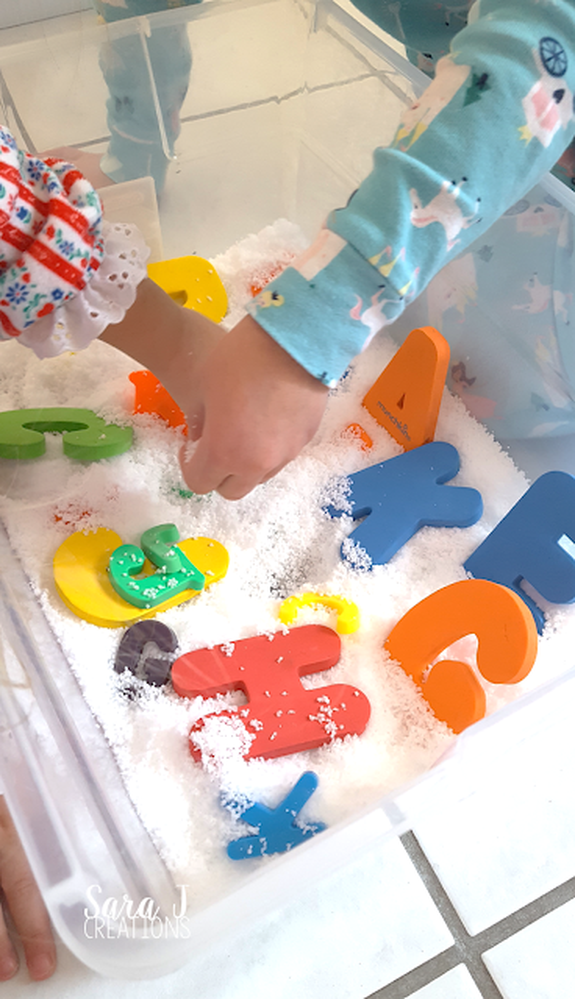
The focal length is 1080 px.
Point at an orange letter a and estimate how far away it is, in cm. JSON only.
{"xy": [411, 389], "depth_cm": 53.0}
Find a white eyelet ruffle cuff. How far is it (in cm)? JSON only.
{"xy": [94, 297], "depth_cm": 43.6}
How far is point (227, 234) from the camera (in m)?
0.601
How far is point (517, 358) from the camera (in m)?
0.537
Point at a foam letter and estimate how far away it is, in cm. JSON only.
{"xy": [275, 690], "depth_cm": 44.6}
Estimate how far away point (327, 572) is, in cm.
49.7
